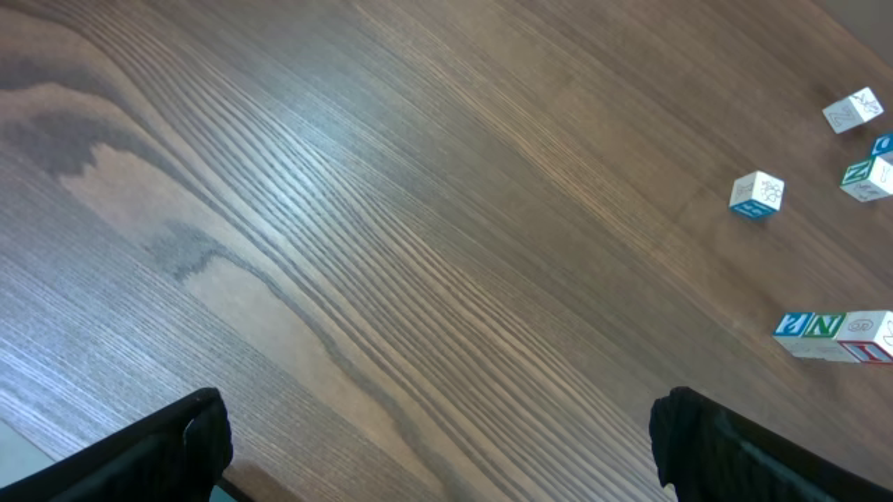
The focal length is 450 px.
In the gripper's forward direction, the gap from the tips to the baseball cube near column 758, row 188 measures 0.330 metres.
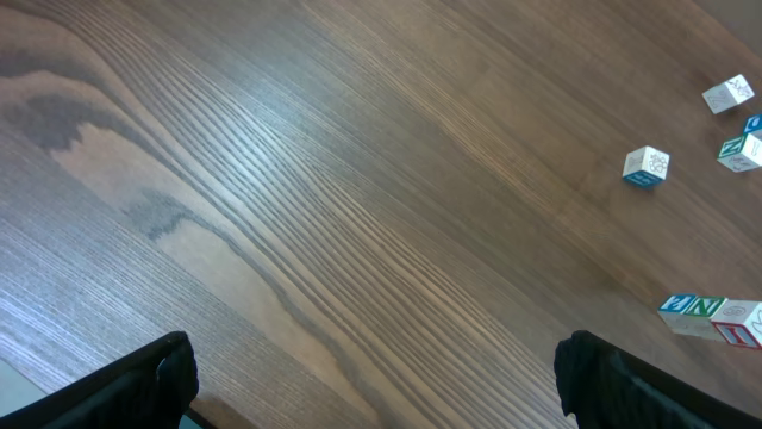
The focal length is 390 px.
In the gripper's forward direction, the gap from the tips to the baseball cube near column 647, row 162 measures 0.329 metres.
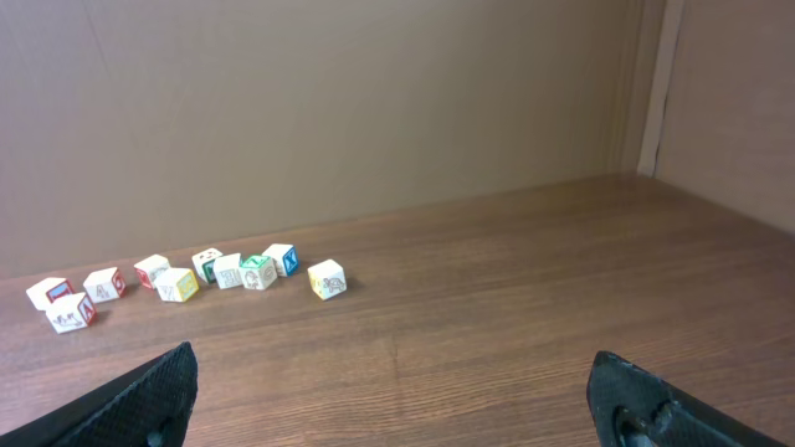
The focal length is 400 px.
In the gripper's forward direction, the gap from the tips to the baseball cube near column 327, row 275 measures 0.304 metres.
